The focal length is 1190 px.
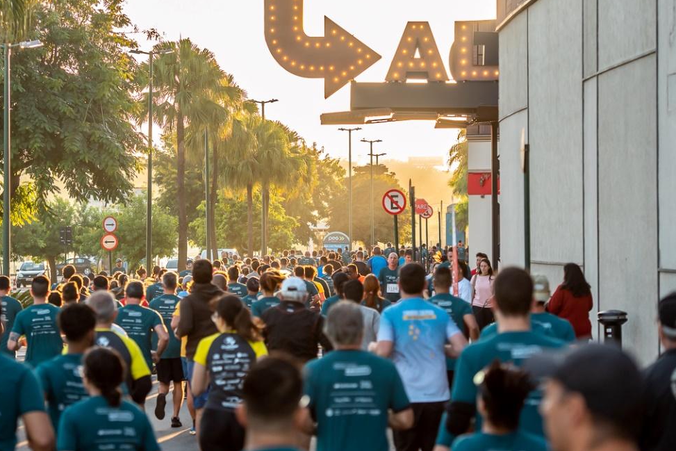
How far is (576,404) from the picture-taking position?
2.82m

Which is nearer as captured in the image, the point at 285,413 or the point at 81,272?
the point at 285,413

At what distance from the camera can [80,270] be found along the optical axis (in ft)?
255

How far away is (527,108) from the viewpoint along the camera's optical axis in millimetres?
21912

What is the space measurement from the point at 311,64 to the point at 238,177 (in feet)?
145

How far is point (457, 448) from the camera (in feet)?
15.0

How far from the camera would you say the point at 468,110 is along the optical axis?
28.0 m

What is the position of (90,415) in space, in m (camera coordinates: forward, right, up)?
(5.61, -1.17, -0.90)

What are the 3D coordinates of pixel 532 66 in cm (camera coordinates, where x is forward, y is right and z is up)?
(2150, 349, 286)

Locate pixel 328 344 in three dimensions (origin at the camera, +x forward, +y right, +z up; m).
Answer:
(9.93, -0.08, -0.99)

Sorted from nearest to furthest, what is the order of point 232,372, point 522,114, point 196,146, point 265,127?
1. point 232,372
2. point 522,114
3. point 196,146
4. point 265,127

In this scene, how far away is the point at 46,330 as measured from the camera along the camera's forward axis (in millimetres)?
10597

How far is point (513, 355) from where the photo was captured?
18.7 ft

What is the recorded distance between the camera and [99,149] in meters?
38.5

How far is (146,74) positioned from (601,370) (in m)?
44.8

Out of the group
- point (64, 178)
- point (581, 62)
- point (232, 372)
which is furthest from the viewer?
point (64, 178)

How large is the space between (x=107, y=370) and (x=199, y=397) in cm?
453

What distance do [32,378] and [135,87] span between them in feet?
129

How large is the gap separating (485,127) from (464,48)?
13.0 m

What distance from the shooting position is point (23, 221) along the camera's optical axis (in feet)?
147

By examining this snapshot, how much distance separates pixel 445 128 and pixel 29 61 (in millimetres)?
13705

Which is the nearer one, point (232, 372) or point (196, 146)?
point (232, 372)

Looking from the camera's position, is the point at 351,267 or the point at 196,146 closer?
the point at 351,267
